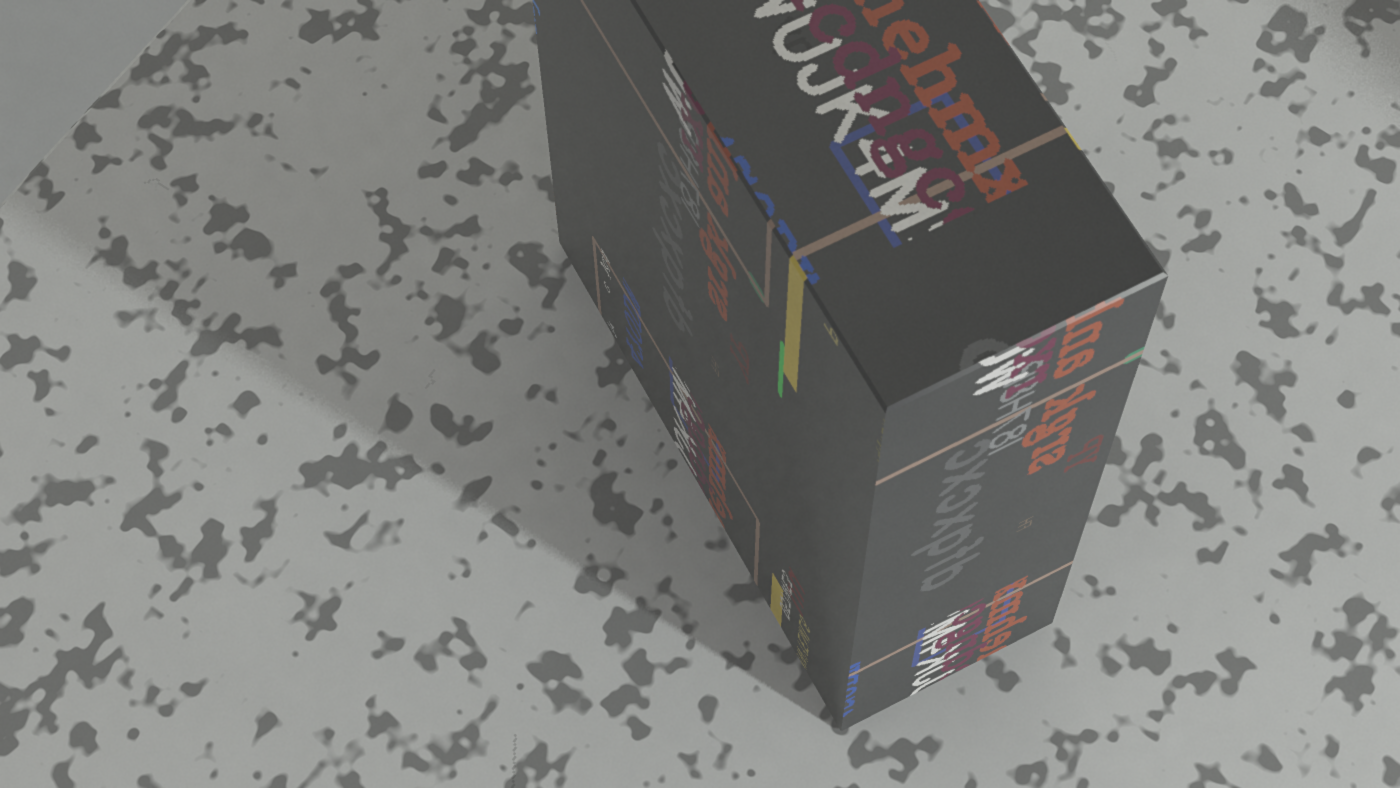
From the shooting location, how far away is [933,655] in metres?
0.649

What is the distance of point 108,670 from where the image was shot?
67.5cm

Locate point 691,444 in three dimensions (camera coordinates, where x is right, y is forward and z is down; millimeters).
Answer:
(-2, 681, 13)

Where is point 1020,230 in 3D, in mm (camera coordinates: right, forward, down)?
(63, 509, -32)

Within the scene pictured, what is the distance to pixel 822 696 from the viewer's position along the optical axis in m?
0.668

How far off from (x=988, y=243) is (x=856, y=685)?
16.6cm

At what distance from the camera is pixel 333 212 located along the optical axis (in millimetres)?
734

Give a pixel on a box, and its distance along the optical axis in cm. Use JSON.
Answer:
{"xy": [855, 306], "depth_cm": 50.2}

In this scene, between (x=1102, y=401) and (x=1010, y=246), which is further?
(x=1102, y=401)

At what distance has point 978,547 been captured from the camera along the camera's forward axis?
0.592 metres

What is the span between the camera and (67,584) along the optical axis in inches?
27.00

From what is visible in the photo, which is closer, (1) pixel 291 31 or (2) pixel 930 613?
(2) pixel 930 613

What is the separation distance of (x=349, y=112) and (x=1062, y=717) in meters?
0.267

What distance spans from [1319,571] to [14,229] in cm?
37.2

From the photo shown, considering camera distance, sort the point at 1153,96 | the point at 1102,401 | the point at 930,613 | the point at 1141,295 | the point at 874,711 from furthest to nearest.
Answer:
the point at 1153,96 > the point at 874,711 > the point at 930,613 > the point at 1102,401 > the point at 1141,295

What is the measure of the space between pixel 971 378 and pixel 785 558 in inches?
5.74

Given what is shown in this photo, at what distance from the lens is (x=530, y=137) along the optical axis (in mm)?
744

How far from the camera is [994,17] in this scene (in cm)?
76.1
